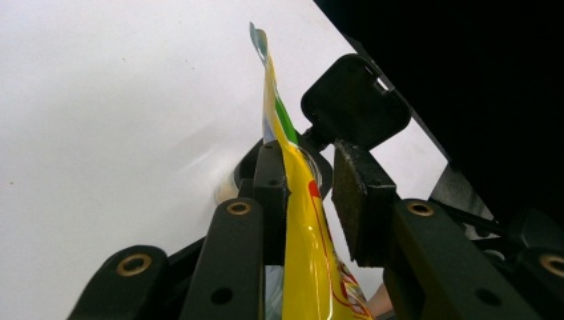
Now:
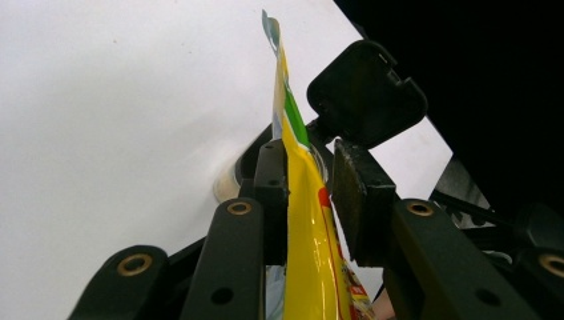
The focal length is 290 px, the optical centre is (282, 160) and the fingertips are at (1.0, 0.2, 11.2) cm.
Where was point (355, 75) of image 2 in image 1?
[344, 86]
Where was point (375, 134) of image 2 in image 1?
[368, 139]
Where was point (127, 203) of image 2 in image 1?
[133, 208]
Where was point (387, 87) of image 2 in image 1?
[374, 96]
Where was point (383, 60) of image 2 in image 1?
[369, 72]
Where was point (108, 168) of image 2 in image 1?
[115, 175]
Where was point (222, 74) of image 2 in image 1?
[223, 87]
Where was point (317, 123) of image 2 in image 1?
[311, 131]
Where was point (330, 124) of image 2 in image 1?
[323, 132]
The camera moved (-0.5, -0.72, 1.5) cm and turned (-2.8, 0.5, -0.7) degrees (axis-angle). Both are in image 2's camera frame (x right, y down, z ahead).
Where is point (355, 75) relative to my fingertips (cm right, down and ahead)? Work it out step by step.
In image 1: (344, 86)
Lens distortion: small
Without the rotation = (344, 86) rotated by (2.8, -0.5, 0.7) degrees = (343, 72)
Shift in x = 343 - 355 = -12 px
Pixels from centre = 343 - 282 = 61 px
Depth = (focal length * move right - pixels from centre * move ahead) / shift = (290 * (-0.5) - 61 * 1.5) / (-12) = (-145 - 91.5) / (-12) = -236.5 / (-12) = 19.7 cm
Right of the camera = (x - centre x) * depth / focal length = (355 - 282) * 19.7 / 290 = 5.0 cm
Down from the camera = (y - centre y) * depth / focal length = (75 - 160) * 19.7 / 290 = -5.8 cm
From the fingertips = (right, down, depth) - fingertips = (5.0, -5.8, 19.7) - (1.0, 0.2, 11.2) = (4.0, -6.0, 8.5) cm
Would the fingertips close on that exact spot? no
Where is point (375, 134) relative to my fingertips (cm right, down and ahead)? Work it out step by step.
In image 1: (368, 139)
Lens distortion: small
Without the rotation = (368, 139) rotated by (2.8, -0.5, 0.7) degrees = (366, 126)
Shift in x = 366 - 375 = -9 px, too small to triangulate
Depth by eye ≈ 22.6 cm
Right of the camera = (x - centre x) * depth / focal length = (375 - 282) * 22.6 / 290 = 7.2 cm
Down from the camera = (y - centre y) * depth / focal length = (134 - 160) * 22.6 / 290 = -2.0 cm
From the fingertips = (right, down, depth) - fingertips = (7.2, -2.0, 22.6) - (1.0, 0.2, 11.2) = (6.2, -2.2, 11.4) cm
Would the fingertips close on that exact spot? no
